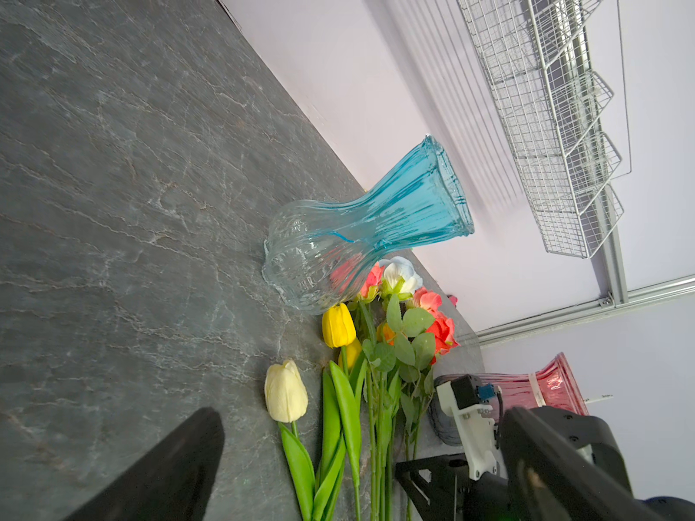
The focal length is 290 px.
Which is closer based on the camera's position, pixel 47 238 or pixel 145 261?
pixel 47 238

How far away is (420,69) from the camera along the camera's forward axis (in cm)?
47.2

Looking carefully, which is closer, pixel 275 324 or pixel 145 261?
pixel 145 261

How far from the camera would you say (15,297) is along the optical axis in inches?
6.35

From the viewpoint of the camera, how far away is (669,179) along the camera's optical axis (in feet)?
1.798

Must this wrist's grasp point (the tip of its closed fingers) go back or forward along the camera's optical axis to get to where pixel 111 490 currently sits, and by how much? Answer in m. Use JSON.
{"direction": "back", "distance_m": 0.028}

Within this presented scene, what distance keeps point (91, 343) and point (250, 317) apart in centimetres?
11.4

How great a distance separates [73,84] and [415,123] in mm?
464

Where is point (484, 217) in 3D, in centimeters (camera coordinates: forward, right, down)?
(66.1, 31.6, -9.2)

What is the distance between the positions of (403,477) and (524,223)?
568 millimetres

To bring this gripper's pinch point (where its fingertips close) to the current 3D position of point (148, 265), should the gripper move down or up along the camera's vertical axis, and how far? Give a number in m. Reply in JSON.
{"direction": "up", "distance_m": 0.046}

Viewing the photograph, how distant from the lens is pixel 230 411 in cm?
23.0

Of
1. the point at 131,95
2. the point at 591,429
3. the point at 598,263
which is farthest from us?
the point at 598,263

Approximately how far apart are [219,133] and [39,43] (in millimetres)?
135

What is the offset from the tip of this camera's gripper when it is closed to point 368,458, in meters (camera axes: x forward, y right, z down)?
(0.240, 0.022, 0.163)

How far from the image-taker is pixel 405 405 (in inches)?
15.59

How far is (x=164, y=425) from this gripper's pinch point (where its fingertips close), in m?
0.164

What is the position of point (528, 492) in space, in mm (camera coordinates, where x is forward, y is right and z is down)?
(79, 50, 60)

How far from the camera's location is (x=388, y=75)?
480 mm

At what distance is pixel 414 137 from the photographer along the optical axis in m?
0.548

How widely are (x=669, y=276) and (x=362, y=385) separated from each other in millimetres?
896

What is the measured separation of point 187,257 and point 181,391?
97mm

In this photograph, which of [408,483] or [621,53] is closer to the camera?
[408,483]

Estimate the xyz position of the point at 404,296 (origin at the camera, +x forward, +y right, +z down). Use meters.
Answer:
(0.432, 0.085, 0.049)

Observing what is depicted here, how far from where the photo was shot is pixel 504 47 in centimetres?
43.7

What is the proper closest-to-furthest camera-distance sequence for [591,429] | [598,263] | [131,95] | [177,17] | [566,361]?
[591,429], [131,95], [177,17], [566,361], [598,263]

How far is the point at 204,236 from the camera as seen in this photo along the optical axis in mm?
264
